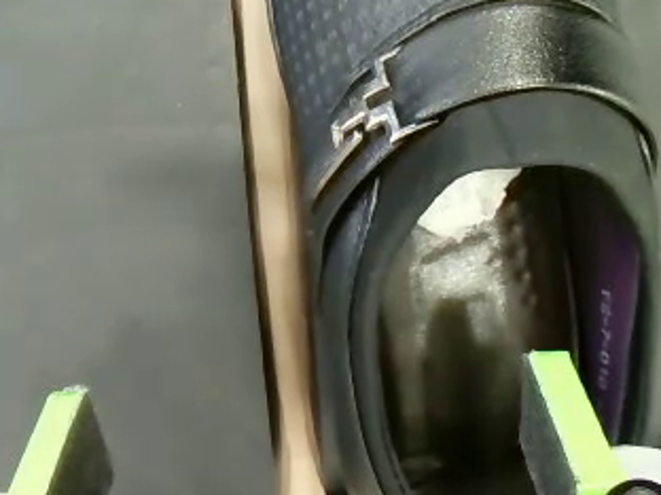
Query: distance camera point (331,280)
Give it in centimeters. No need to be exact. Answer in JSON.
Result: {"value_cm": 17}
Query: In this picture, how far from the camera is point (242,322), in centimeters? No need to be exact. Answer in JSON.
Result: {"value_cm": 24}
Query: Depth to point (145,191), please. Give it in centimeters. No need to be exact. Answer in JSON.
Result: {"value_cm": 23}
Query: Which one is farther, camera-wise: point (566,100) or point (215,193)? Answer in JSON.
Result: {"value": "point (215,193)"}
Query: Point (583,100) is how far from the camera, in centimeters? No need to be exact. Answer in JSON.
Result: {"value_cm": 14}
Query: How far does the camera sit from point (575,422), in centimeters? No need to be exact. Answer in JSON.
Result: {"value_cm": 12}
